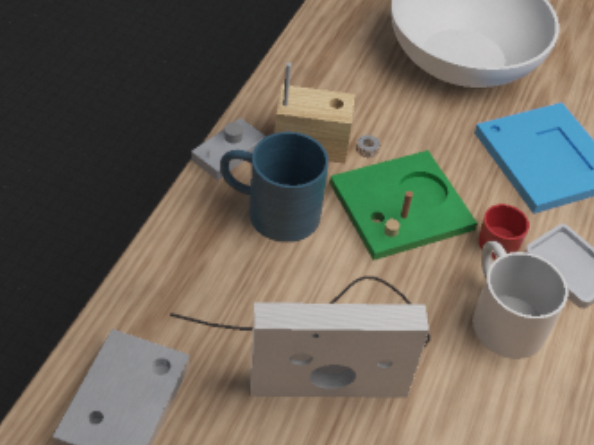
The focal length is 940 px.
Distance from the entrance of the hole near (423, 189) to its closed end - 0.9 centimetres
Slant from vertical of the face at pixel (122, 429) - 90 deg
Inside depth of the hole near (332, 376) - 1.6 centimetres
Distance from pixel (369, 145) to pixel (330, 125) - 8.0 centimetres
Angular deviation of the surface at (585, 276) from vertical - 90 deg
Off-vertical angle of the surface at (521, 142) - 90 deg
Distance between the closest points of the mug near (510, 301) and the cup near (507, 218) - 2.0 centimetres
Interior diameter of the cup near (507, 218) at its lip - 4.2 centimetres
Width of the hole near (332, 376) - 4.2 centimetres
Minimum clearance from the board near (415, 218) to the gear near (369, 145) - 1.9 centimetres
